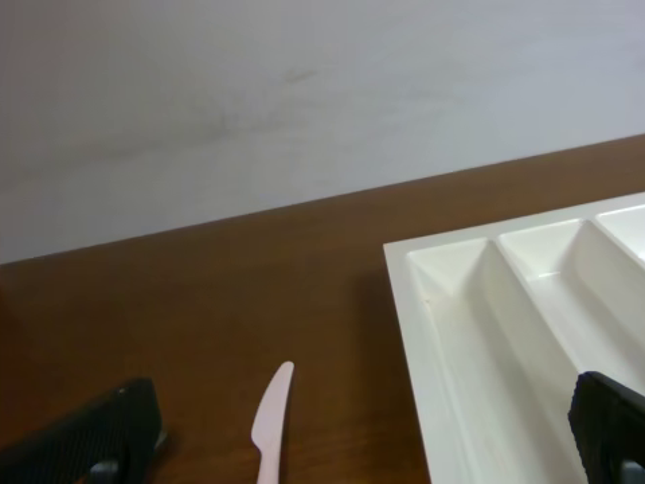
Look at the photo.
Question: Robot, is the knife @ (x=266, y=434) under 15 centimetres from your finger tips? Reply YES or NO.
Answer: NO.

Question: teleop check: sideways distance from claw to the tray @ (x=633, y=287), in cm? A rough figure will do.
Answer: Right 19 centimetres.

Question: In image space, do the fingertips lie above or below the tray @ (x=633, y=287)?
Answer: Below.

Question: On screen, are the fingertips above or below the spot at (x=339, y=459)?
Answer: Above.

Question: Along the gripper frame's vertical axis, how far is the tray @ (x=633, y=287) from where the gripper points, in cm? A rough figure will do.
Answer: Down 9 centimetres.

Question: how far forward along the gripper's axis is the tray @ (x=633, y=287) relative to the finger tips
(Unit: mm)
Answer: 196 millimetres.

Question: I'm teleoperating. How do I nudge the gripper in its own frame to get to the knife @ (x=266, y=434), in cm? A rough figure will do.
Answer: Left 7 centimetres, then down 18 centimetres, then forward 14 centimetres.

